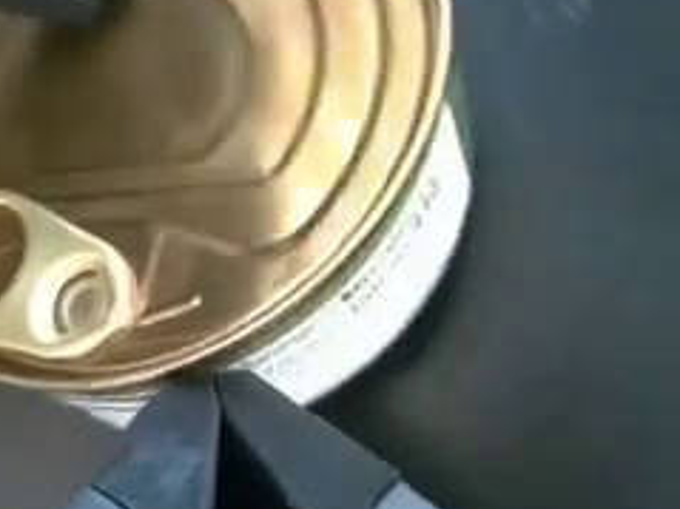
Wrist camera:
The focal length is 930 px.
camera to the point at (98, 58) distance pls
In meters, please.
0.127 m
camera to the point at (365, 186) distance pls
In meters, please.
0.114 m
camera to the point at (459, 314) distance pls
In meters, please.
0.151 m
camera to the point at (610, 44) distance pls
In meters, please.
0.155 m
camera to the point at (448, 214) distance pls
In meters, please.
0.131 m
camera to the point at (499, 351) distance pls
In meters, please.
0.149 m
